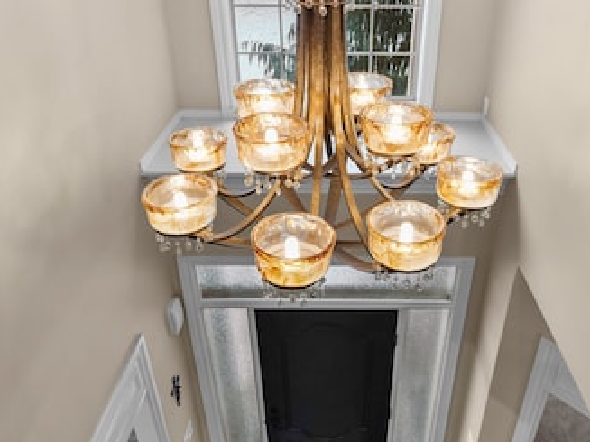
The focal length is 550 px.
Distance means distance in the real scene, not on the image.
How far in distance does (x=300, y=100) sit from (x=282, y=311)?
2.47 metres

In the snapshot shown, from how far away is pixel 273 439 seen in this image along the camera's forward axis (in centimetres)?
461

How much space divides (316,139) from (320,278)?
439 millimetres

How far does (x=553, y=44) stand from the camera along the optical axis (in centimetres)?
226

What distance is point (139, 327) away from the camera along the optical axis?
294 cm

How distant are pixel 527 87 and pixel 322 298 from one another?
196 cm

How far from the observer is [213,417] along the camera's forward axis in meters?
4.29

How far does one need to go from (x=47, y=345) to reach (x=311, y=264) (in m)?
1.18

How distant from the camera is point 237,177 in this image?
10.3ft

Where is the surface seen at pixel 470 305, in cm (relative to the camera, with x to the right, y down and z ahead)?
(117, 56, 359)

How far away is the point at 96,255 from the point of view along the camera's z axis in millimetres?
2400

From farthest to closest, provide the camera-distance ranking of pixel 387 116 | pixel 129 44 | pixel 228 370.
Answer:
pixel 228 370 → pixel 129 44 → pixel 387 116

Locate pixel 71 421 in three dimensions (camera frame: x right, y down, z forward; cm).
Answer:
(-85, 76, 226)

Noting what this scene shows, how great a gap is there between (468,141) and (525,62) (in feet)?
2.18

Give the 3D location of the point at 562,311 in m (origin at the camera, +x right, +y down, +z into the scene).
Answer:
(1.12, 0.37, 2.23)

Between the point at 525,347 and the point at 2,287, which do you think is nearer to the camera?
the point at 2,287

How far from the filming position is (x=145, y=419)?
120 inches

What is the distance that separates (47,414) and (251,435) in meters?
2.84

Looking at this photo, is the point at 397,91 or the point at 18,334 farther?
the point at 397,91

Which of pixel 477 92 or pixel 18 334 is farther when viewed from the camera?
pixel 477 92

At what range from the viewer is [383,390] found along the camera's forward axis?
169 inches

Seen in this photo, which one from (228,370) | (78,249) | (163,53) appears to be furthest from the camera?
(228,370)

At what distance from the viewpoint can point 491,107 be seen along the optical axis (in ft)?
10.5
